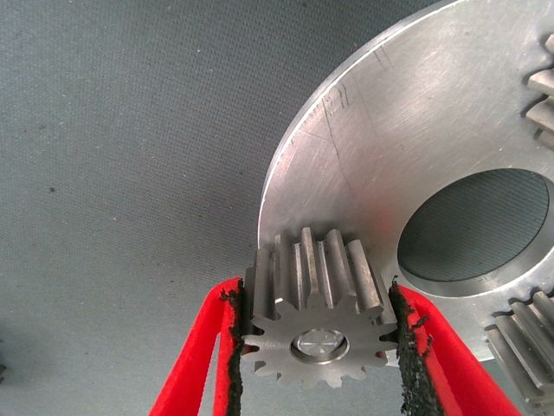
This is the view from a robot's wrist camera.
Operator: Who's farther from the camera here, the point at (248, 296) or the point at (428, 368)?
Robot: That would be the point at (248, 296).
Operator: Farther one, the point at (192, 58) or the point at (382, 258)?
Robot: The point at (382, 258) lies farther out.
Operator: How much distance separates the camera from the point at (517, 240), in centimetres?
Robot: Looks like 11.8 cm.
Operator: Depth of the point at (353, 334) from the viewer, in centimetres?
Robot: The point at (353, 334) sits about 8.7 cm away.
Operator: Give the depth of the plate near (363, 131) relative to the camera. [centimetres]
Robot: Maybe 8.5 cm.
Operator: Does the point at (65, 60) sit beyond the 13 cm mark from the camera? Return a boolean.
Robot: False
